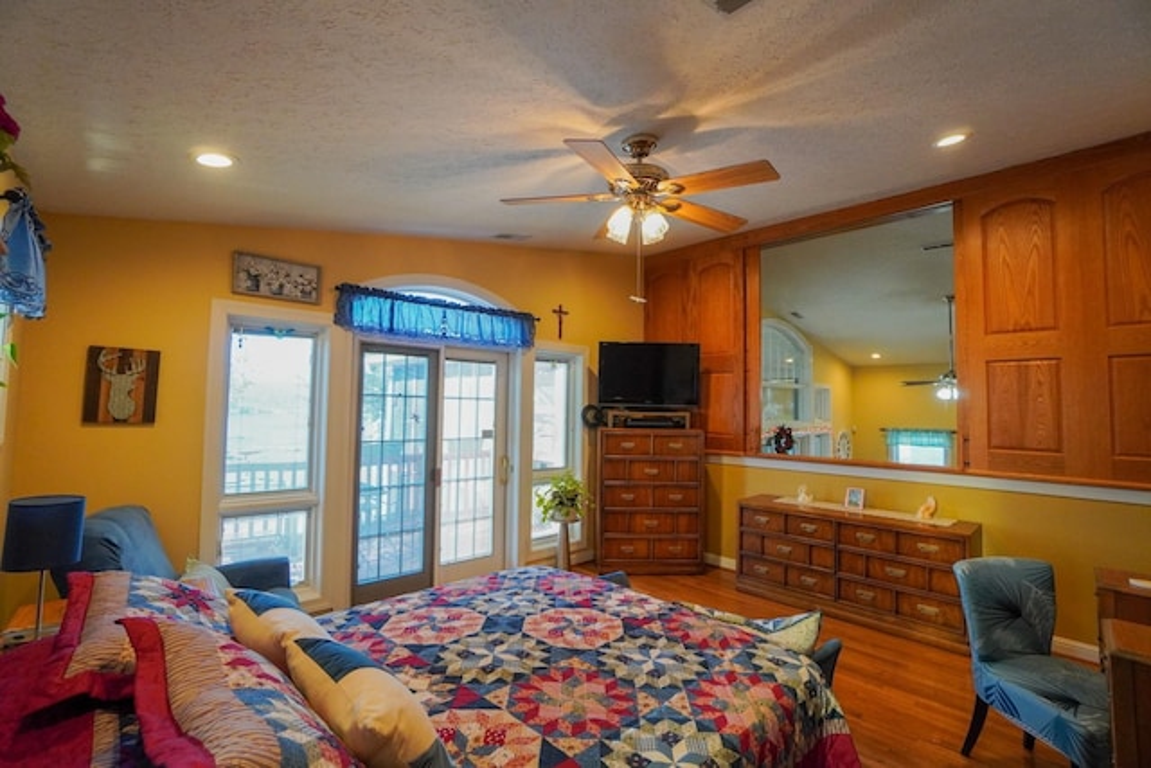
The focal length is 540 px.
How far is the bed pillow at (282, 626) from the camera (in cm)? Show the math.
Endpoints: (225, 592), (327, 634)
True size ≈ 30.7 cm
Size in the image = √((327 − 225)² + (634 − 592)²) = 110 px
Depth = focal length × true size / size in the image = 540 × 30.7 / 110 = 150.7 cm
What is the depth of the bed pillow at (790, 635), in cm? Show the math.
Endpoints: (751, 624), (822, 614)
True size ≈ 25.3 cm
Size in the image = √((822 − 751)² + (624 − 614)²) = 72 px
Depth = focal length × true size / size in the image = 540 × 25.3 / 72 = 189.8 cm
